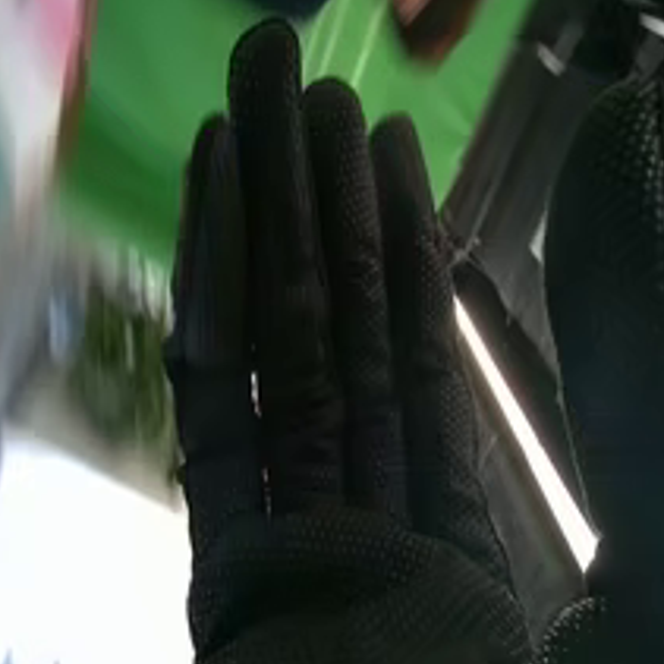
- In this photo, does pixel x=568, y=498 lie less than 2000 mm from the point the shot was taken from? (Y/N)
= Y
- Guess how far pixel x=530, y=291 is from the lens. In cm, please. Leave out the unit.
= 184.8
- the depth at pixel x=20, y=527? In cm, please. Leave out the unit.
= 229.4
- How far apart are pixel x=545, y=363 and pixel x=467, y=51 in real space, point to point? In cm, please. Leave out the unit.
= 98.5
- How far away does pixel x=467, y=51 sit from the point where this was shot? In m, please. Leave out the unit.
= 1.240
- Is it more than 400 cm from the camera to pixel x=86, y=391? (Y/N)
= N
